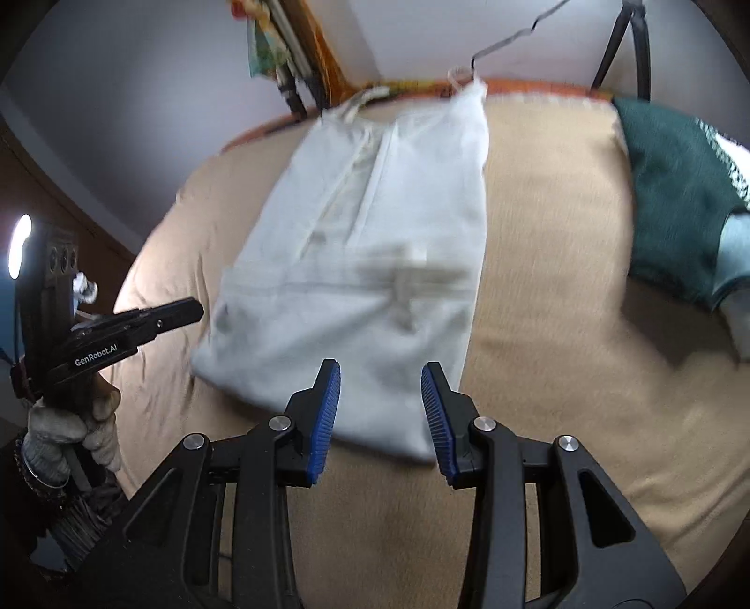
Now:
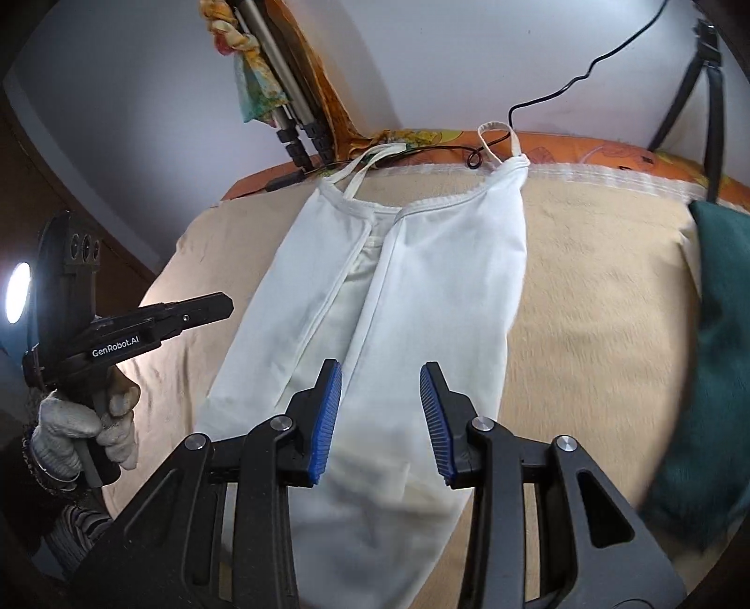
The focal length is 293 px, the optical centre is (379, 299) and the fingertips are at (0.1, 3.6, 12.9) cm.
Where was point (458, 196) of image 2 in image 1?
[435, 109]
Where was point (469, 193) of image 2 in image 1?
[443, 106]
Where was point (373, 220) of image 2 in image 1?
[370, 130]
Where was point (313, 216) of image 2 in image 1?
[320, 134]
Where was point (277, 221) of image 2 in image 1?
[278, 155]
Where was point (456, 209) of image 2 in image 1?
[433, 116]
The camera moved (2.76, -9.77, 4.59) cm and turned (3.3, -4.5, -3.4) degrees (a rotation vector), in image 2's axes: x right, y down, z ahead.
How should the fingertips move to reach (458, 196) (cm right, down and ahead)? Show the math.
In image 1: (435, 109)
Lens distortion: too large to triangulate
Depth ≈ 20.7 cm
Right of the camera ≈ 6.0 cm
Down from the camera ≈ -7.8 cm
Offset = (right, down, depth) − fingertips = (6.0, -7.8, 20.7) − (0.1, 3.6, 12.9) = (5.9, -11.4, 7.8) cm
Would the fingertips close on that exact spot? no
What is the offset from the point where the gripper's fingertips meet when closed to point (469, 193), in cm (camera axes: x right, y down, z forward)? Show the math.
In image 1: (443, 106)
Lens distortion: too large to triangulate
Depth ≈ 20.5 cm
Right of the camera ≈ 6.8 cm
Down from the camera ≈ -8.1 cm
Offset = (right, down, depth) − fingertips = (6.8, -8.1, 20.5) − (0.1, 3.6, 12.9) = (6.7, -11.7, 7.6) cm
Would the fingertips close on that exact spot? no
